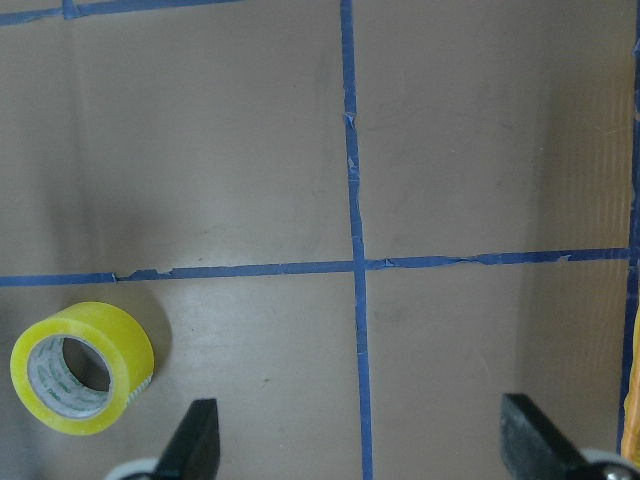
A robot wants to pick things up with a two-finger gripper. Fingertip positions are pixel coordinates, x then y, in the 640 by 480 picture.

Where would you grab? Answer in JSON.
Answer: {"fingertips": [[105, 383], [133, 416]]}

